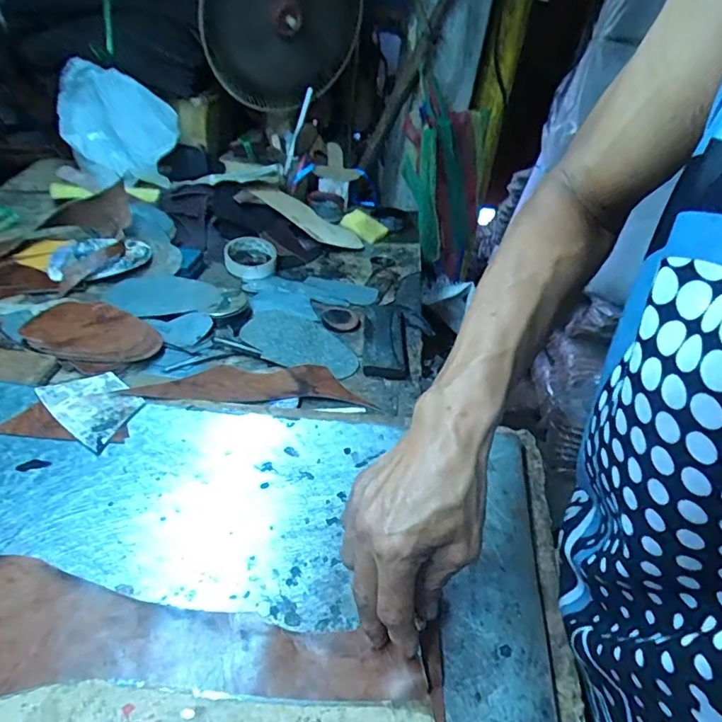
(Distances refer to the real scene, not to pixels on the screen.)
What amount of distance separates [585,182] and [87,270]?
2.282 feet

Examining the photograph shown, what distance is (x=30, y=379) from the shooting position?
574mm

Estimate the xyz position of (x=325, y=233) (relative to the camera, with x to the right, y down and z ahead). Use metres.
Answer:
(-0.067, -0.239, 0.984)

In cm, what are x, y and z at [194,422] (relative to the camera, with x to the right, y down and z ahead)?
(-16.9, 6.2, 53.2)

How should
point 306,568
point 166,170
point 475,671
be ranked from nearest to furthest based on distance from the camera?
point 475,671 → point 306,568 → point 166,170

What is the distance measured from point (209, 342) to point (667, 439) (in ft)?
1.845

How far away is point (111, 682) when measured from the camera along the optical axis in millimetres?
336

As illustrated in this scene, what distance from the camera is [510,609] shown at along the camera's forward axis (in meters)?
0.378

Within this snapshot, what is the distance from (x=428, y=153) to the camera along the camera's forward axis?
0.984 metres

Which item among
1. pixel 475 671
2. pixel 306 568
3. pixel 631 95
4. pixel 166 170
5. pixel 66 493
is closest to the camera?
pixel 631 95

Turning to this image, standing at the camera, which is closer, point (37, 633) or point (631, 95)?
point (631, 95)

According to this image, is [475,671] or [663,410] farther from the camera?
[475,671]

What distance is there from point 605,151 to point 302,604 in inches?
14.67

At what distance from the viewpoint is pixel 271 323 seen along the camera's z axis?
2.242ft

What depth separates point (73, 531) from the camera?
0.424m

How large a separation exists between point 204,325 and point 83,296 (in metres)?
0.217

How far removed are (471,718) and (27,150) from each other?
1.348 meters

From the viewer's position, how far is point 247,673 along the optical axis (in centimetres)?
34.3

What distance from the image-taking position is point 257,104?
43.78 inches

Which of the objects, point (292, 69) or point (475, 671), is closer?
point (475, 671)

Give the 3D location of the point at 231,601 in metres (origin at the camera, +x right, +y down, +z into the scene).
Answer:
(-0.094, 0.175, 0.383)

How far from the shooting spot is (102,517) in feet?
1.428

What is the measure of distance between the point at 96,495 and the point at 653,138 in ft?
1.606
